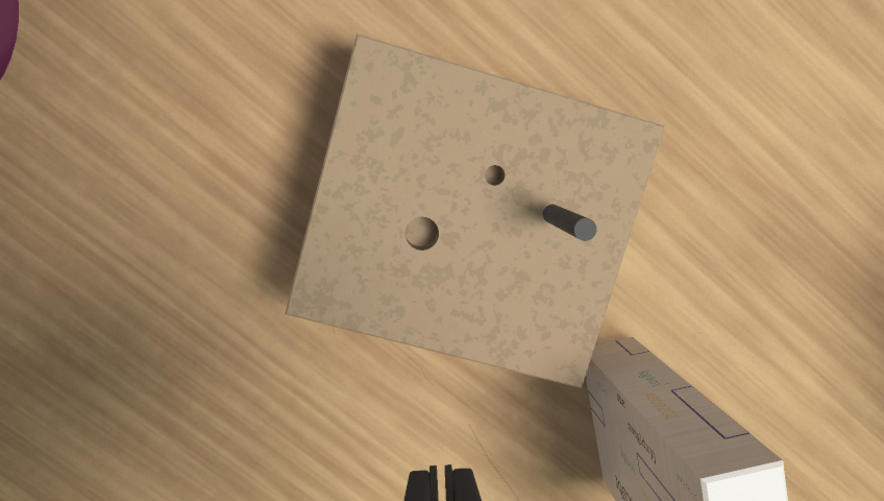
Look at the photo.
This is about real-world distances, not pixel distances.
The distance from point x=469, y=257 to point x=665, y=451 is 0.068 metres.
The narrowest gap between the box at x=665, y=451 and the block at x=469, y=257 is 0.007 metres.
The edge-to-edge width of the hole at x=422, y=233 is 0.009 metres.
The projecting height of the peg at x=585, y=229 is 0.032 metres.
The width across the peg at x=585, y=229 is 0.005 metres.
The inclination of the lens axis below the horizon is 80 deg.
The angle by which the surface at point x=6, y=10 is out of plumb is 1 deg.
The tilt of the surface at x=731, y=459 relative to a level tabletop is 90 deg.
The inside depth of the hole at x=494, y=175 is 0.007 metres.
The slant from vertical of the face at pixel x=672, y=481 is 0 deg.
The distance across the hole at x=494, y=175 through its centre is 0.005 metres.
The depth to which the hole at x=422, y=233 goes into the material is 0.007 metres.
